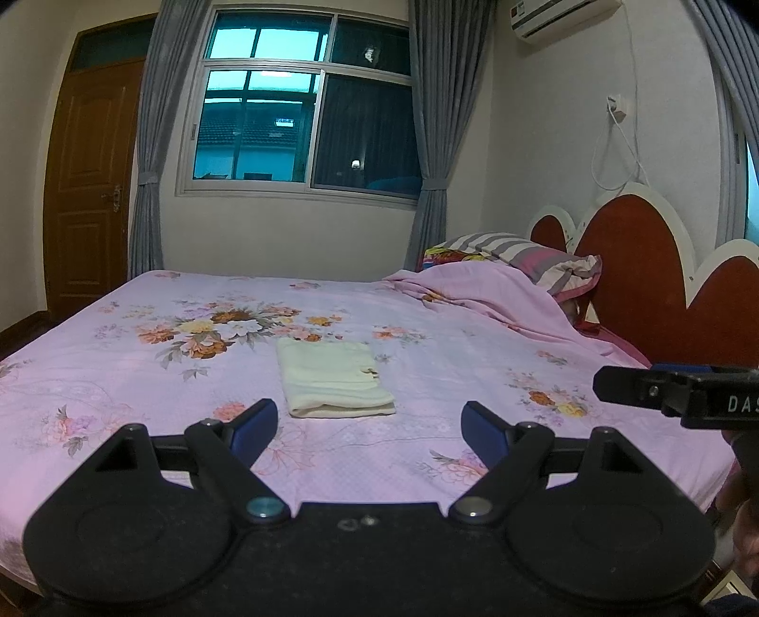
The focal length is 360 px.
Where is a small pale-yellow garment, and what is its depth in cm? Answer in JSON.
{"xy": [335, 378], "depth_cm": 65.7}
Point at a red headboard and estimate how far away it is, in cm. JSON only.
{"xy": [636, 285], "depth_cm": 102.7}
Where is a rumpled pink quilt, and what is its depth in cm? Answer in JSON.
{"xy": [479, 294], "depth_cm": 117.7}
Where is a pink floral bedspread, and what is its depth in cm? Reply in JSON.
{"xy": [143, 380], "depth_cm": 56.4}
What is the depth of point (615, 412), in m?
0.638
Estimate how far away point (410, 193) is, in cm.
228.4
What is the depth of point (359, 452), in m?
0.478
